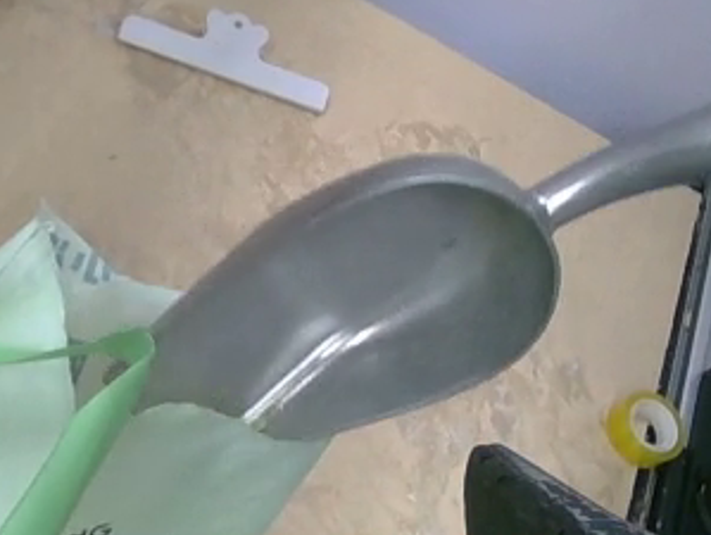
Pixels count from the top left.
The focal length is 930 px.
### Which is at a greater distance from the camera, the spot at pixel x=652, y=462 or the spot at pixel x=369, y=529?
the spot at pixel x=652, y=462

### How much more distant than the spot at pixel x=379, y=253 is the spot at pixel x=605, y=248? Report lengths in mm.
427 millimetres

### Please tell me the depth of the spot at pixel x=13, y=136 as seen from the camera. Report lengths in mm.
558 millimetres

### Please estimate how far the spot at pixel x=217, y=336 lies from the spot at pixel x=605, y=248. Report lengths in mm.
479 millimetres

### Could you work out the distance between the spot at pixel x=120, y=212 and the spot at pixel x=379, y=253? Report lengths in mm.
329 millimetres

### What is the distance between the camera and the spot at pixel x=120, y=212? Report lengths in mm.
560 millimetres

### Tell me how far it is between the spot at pixel x=652, y=462 and the spot at pixel x=13, y=136. Report lengths in mm.
453 millimetres

### Give me the depth of the spot at pixel x=217, y=336. Report lengths in mm.
274 millimetres

